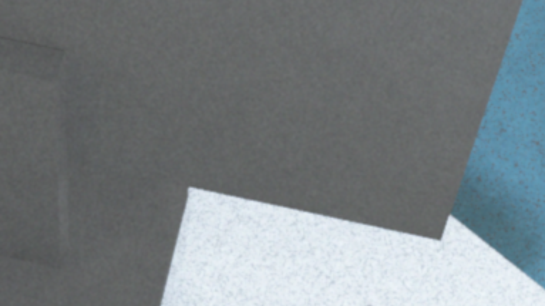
1. Given 0.6 m, is the monitor @ column 40, row 12 nearer the camera than that? Write 1 for yes and 0 for no.
0
2. I'd like the distance from the camera to pixel column 114, row 238. (in metres) Reply in plain English.
Depth: 1.47 m.
3. From the camera, how far is pixel column 430, row 50? (in metres) Reply in plain English.
1.15 m.
4. Can you measure pixel column 481, row 161 to the monitor @ column 40, row 12? (in metres) Reply in plain English.
Close to 1.30 m.
5. how far away is pixel column 249, row 258 from the camera in this shot
(in metres) Reply in plain English.
I'd estimate 1.48 m.
6. Distance of pixel column 222, row 199 from the lens? (in metres) Reply in plain English.
Roughly 1.51 m from the viewpoint.
